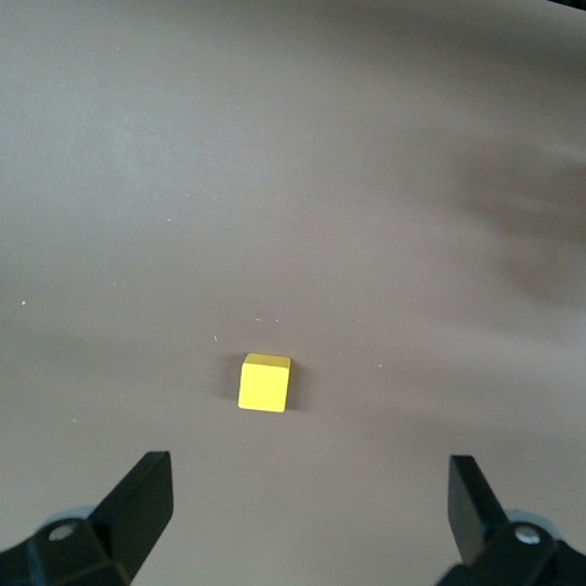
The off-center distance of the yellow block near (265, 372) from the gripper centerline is 2.7 inches left.
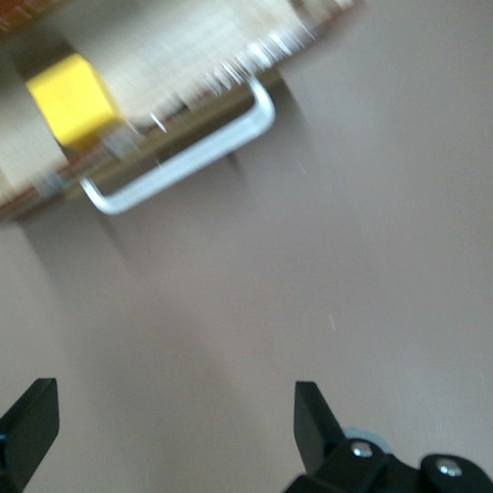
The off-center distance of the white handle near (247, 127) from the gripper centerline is 1.7 inches right.
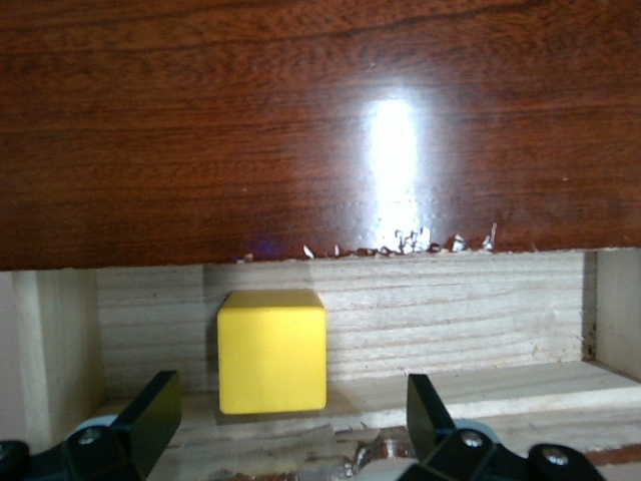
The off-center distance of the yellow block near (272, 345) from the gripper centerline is 0.4 inches left.
